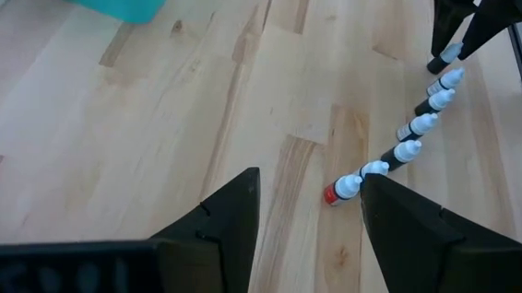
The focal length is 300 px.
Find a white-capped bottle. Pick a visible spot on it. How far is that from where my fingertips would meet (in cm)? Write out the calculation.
Where the fingertips would meet: pixel (314, 182), depth ≈ 11.0 cm
White-capped bottle: pixel (422, 123), depth ≈ 28.2 cm
Ahead = object depth - fingertip depth = 28.2 - 11.0 = 17.2 cm
Right of the fingertips ≈ 11.9 cm
Down from the fingertips ≈ -2.5 cm
Distance = √(ahead² + right² + down²) = √(17.2² + 11.9² + (-2.5)²) = 21.1 cm
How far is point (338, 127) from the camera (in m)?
0.30
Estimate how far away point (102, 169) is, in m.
0.23
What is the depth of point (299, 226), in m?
0.25
